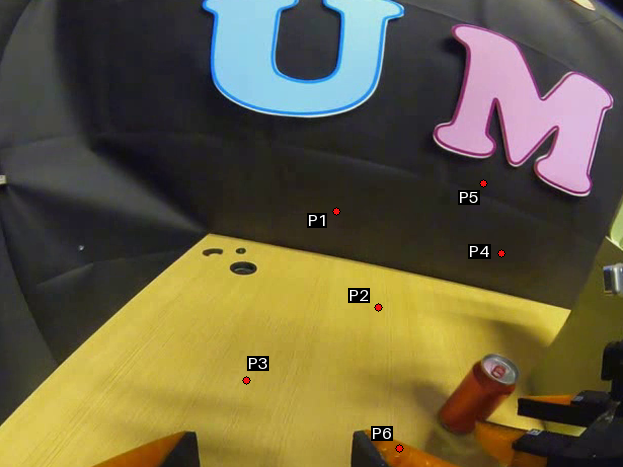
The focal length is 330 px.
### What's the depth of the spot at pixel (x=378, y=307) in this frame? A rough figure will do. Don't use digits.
fifty-five centimetres

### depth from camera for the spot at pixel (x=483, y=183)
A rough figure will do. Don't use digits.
fifty-three centimetres

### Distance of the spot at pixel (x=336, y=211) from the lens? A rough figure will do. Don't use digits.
sixty-one centimetres

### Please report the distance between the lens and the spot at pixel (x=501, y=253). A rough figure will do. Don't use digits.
sixty centimetres

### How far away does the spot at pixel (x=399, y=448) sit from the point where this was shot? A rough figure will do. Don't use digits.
eleven centimetres

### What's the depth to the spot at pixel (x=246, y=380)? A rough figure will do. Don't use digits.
thirty-three centimetres

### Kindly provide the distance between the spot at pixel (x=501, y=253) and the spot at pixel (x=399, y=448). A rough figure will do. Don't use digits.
sixty-one centimetres

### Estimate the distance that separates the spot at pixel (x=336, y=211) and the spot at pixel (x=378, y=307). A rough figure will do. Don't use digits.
twenty-one centimetres

